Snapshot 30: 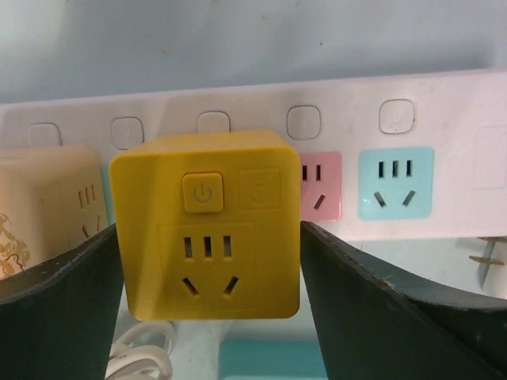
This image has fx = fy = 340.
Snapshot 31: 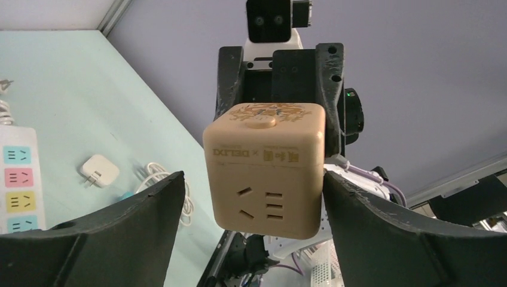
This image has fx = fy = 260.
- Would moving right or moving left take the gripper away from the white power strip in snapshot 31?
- Right.
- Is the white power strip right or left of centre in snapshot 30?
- Right.
